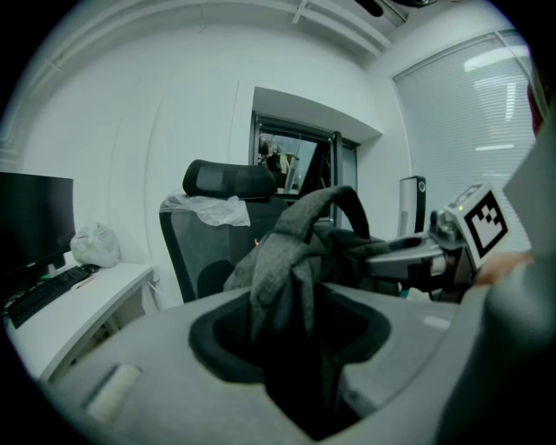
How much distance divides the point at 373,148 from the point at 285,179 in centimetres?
98.2

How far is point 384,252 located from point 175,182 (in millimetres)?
795

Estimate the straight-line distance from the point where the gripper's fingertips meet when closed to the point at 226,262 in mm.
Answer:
409

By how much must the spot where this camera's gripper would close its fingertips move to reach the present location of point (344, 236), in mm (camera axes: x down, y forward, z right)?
(-34, 42, 69)

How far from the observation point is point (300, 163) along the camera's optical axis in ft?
4.537

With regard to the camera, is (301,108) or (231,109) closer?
(231,109)

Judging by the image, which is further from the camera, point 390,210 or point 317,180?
point 317,180

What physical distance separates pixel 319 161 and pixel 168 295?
1593mm

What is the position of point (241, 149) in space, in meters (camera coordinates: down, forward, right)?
(-0.352, 0.590, -0.202)

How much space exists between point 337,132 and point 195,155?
1131mm

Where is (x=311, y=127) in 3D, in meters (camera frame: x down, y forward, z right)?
(-0.785, 0.952, 0.248)

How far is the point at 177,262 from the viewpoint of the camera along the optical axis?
363mm

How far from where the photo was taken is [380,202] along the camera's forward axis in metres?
1.032

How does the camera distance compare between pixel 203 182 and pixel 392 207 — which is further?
pixel 392 207

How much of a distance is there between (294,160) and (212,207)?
1.151 meters

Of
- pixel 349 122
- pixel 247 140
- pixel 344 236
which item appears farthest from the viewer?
pixel 349 122

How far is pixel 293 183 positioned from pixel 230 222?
1.208 meters

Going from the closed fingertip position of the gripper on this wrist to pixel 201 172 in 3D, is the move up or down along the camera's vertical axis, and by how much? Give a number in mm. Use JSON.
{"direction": "up", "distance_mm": 230}

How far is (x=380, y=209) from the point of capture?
3.405 feet

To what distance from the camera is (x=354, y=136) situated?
1045 mm

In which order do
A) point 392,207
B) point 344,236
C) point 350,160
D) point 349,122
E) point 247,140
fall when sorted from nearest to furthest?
point 344,236 → point 247,140 → point 349,122 → point 392,207 → point 350,160

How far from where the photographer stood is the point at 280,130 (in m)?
0.902

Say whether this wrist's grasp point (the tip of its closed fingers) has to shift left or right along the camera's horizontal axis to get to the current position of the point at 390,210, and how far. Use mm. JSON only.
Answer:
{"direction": "right", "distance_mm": 930}

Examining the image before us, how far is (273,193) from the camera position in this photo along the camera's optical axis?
0.559 meters

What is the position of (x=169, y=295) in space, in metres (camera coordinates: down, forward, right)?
(0.428, 0.559, -0.643)

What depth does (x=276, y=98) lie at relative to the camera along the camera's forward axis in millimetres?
660

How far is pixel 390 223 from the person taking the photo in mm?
952
